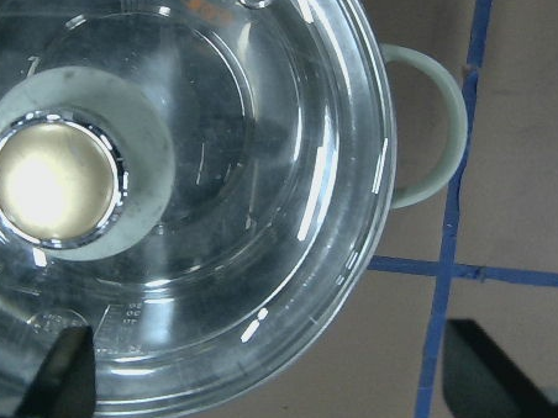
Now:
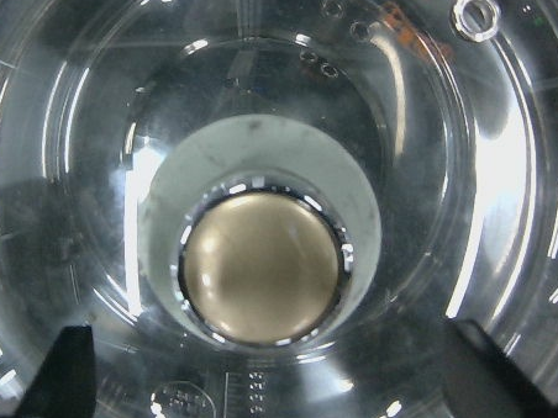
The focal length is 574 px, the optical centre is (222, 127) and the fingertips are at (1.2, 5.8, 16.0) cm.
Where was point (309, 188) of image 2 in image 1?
[101, 122]
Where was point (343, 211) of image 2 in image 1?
[141, 143]
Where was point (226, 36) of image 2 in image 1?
[111, 9]
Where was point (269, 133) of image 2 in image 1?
[80, 81]
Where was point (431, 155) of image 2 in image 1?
[282, 115]
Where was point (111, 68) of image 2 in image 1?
[13, 34]
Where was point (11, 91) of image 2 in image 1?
out of view
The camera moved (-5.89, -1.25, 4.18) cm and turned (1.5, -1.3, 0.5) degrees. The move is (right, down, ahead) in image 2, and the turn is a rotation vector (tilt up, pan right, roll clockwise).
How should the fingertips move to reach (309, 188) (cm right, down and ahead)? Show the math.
Same point in image 1: (101, 122)
Lens distortion: small
Corrected for the turn = (101, 122) rotated by (-1.5, 1.3, -0.5) degrees = (115, 138)
Shift in x = 115 − 309 = -194 px
Pixels from centre = 115 − 222 = -107 px
Depth = (focal length × move right − pixels from centre × move ahead) ÷ shift = (574 × (-5.89) − (-107) × 4.18) ÷ (-194) = (-3380.86 − (-447.26)) ÷ (-194) = -2933.6 ÷ (-194) = 15.1 cm
Right of the camera = (x − centre x) × depth ÷ focal length = (309 − 222) × 15.1 ÷ 574 = 2.3 cm
Down from the camera = (y − centre y) × depth ÷ focal length = (188 − 127) × 15.1 ÷ 574 = 1.6 cm
Offset = (right, down, depth) − fingertips = (2.3, 1.6, 15.1) − (1.2, 5.8, 16.0) = (1.1, -4.2, -0.9) cm
Between the fingers? no
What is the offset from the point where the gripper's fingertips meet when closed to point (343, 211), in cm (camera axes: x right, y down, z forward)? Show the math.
Same point in image 1: (141, 143)
Lens distortion: small
Corrected for the turn = (141, 143) rotated by (-1.5, 1.3, -0.5) degrees = (154, 159)
Shift in x = 154 − 343 = -189 px
Pixels from centre = 154 − 222 = -68 px
Depth = (focal length × move right − pixels from centre × move ahead) ÷ shift = (574 × (-5.89) − (-68) × 4.18) ÷ (-189) = (-3380.86 − (-284.24)) ÷ (-189) = -3096.62 ÷ (-189) = 16.4 cm
Right of the camera = (x − centre x) × depth ÷ focal length = (343 − 222) × 16.4 ÷ 574 = 3.5 cm
Down from the camera = (y − centre y) × depth ÷ focal length = (211 − 127) × 16.4 ÷ 574 = 2.4 cm
Offset = (right, down, depth) − fingertips = (3.5, 2.4, 16.4) − (1.2, 5.8, 16.0) = (2.3, -3.4, 0.4) cm
Between the fingers? no
